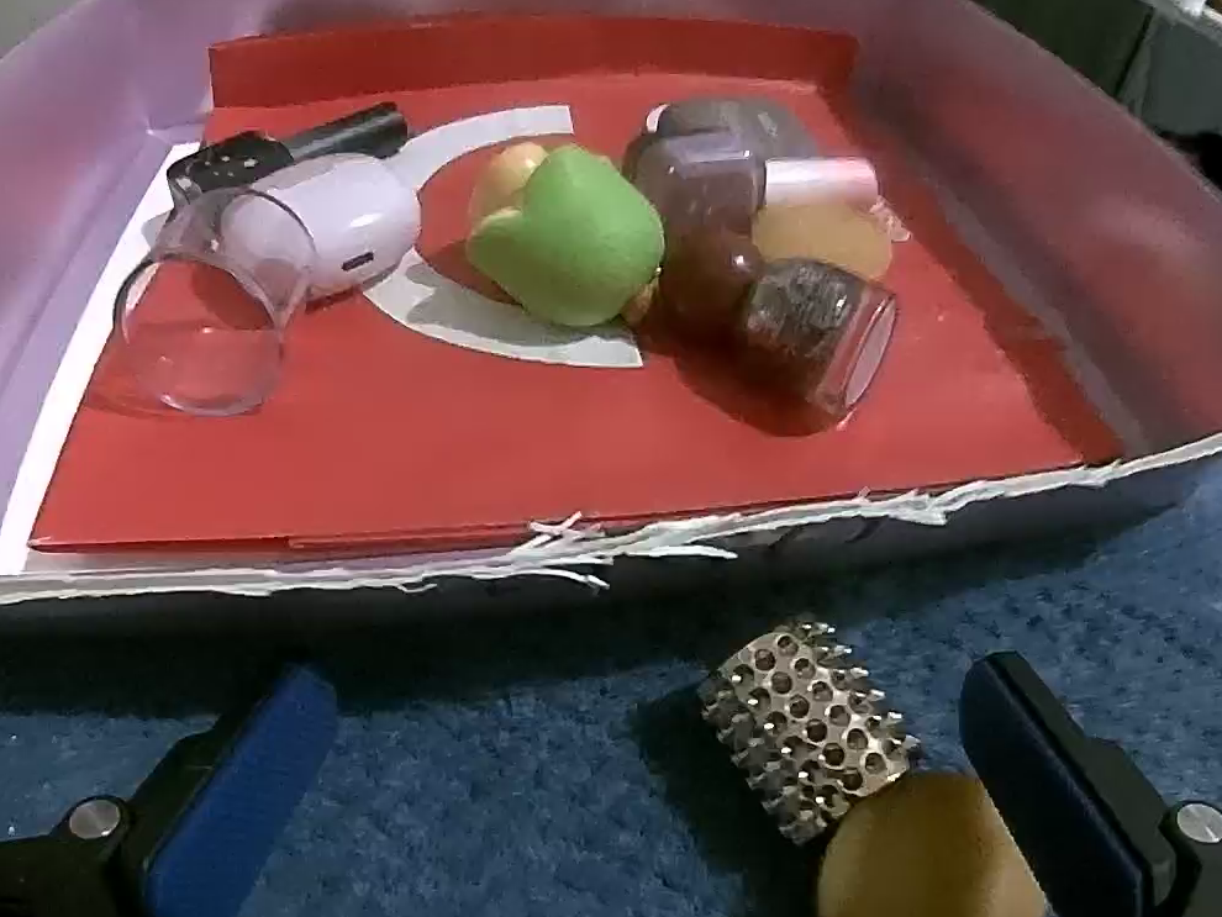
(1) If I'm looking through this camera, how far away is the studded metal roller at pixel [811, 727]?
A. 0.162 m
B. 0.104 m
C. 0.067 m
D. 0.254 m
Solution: B
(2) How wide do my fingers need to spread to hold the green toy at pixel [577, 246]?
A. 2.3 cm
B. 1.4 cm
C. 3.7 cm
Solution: C
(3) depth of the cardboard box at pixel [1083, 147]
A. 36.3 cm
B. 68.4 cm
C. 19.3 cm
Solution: C
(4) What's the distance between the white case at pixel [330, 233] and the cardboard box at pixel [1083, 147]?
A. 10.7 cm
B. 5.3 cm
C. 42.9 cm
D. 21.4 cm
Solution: D
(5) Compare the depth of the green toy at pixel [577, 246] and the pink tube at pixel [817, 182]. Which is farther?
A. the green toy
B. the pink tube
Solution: B
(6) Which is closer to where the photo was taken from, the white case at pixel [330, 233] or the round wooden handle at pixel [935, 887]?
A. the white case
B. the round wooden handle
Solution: B
